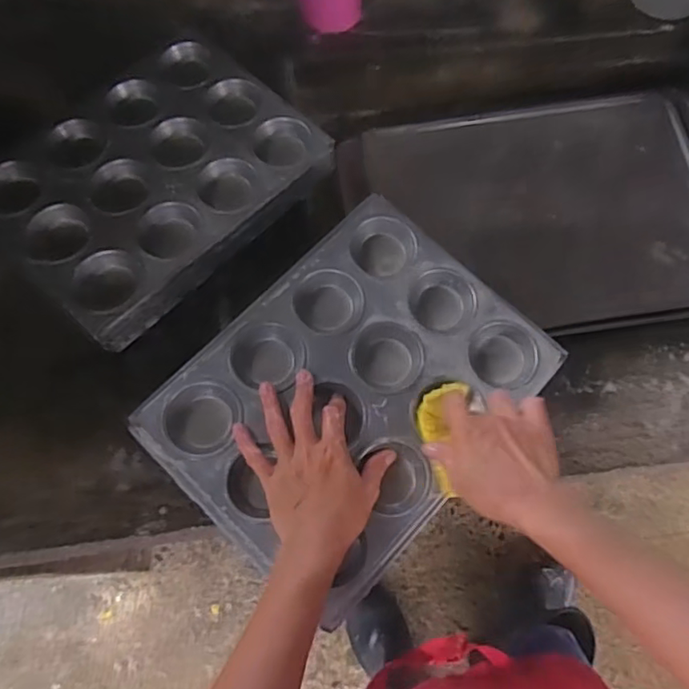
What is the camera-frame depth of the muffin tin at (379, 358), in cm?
53.8
